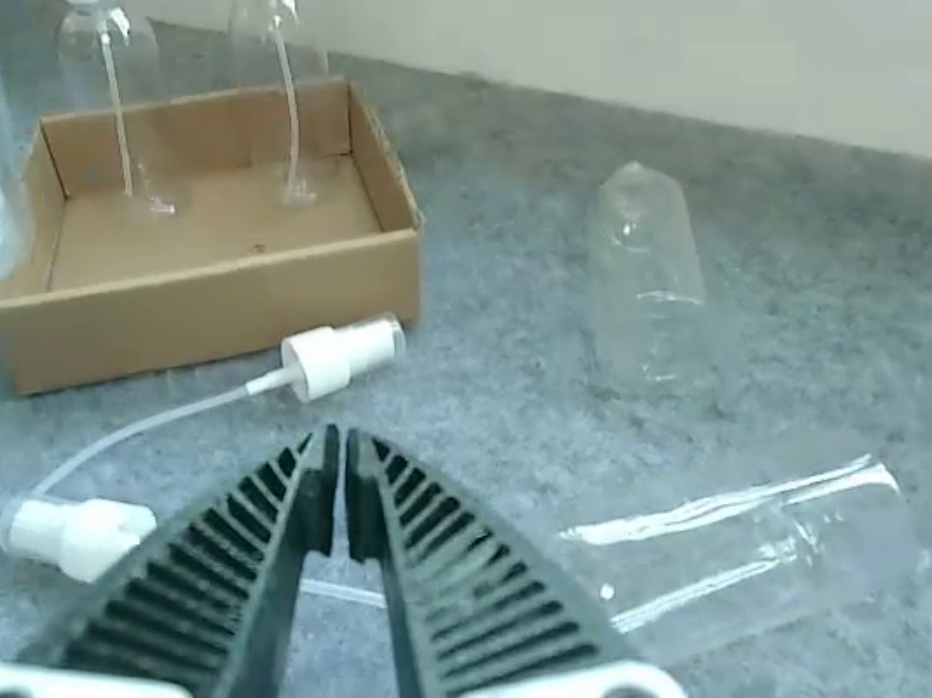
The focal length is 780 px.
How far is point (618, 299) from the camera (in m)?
0.303
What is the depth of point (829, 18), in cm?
37.0
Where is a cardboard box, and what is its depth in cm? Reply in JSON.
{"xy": [116, 294], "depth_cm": 26.7}
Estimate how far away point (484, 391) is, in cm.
27.7
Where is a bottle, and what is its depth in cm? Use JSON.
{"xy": [107, 47], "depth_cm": 32.4}
